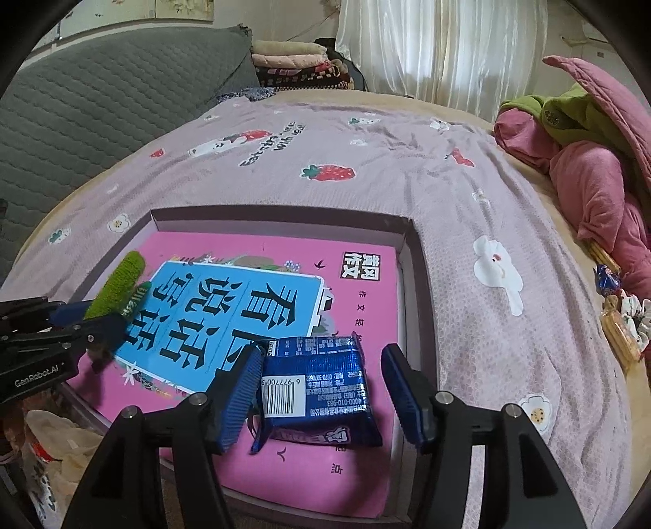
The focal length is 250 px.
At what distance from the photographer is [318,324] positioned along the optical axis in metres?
0.168

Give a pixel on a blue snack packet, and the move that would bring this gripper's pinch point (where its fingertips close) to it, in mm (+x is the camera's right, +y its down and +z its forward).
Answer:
(315,385), offset (-5, 11, -18)

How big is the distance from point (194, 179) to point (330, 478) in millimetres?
418

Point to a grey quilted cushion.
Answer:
(102,102)

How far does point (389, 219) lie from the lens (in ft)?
0.699

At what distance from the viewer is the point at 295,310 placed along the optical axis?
0.176m

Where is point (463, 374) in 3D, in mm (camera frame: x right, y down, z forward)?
(93, 59, 138)

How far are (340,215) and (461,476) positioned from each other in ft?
0.696

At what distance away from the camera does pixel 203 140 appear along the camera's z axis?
1.542 ft

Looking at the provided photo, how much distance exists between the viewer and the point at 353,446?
110 millimetres

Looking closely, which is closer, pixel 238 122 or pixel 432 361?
pixel 432 361

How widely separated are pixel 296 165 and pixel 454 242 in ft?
0.836

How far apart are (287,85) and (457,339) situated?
1.887 meters

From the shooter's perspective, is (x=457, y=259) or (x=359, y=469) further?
(x=457, y=259)

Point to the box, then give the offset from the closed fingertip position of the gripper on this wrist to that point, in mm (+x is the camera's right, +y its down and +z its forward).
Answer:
(281, 216), offset (-41, -102, 102)

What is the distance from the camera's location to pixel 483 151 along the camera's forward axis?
431mm

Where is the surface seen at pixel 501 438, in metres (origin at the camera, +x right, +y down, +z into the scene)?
(0.054, 0.046, 0.050)

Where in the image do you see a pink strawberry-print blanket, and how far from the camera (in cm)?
[366, 163], 36.1 cm

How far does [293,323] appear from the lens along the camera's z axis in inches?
6.63

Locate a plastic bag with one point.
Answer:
[49,440]

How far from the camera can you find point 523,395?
0.406 ft
